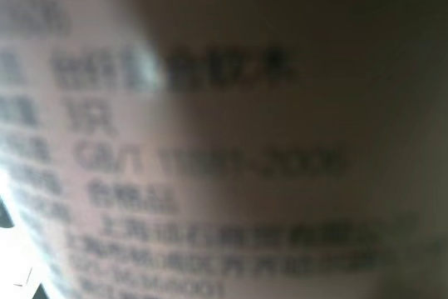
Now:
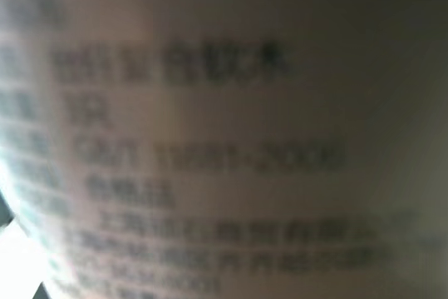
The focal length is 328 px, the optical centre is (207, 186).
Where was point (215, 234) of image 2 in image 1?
moved
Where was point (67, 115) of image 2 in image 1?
moved
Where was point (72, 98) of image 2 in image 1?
moved
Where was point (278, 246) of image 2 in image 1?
moved
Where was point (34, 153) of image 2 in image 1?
moved
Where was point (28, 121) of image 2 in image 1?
moved
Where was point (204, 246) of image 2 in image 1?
moved
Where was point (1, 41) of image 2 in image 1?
moved
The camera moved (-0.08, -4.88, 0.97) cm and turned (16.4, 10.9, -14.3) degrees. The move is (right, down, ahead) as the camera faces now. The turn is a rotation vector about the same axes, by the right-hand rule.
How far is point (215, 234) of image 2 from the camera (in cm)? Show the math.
Same point in image 1: it moved, so can't triangulate
Estimated depth ~ 6.8 cm
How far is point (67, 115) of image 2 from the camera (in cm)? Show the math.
Same point in image 1: it moved, so can't triangulate
Estimated depth ~ 6.4 cm
